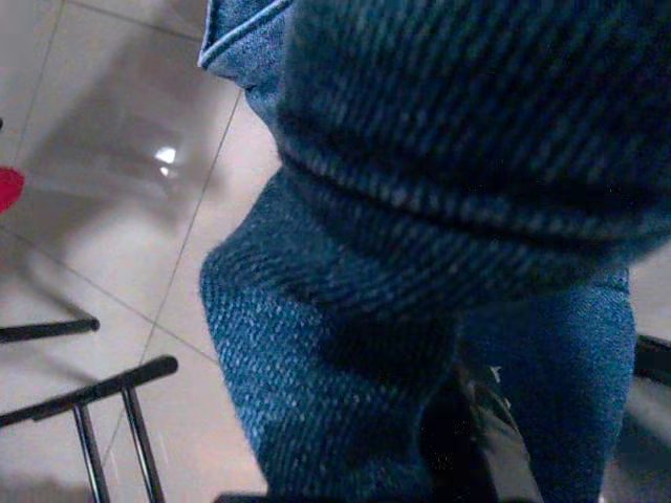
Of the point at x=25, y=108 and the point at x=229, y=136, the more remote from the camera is the point at x=25, y=108.
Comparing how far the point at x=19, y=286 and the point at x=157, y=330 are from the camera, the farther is the point at x=19, y=286.
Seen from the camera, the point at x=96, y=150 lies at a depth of 92.1 cm.
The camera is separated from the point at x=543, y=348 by 9.7 cm.
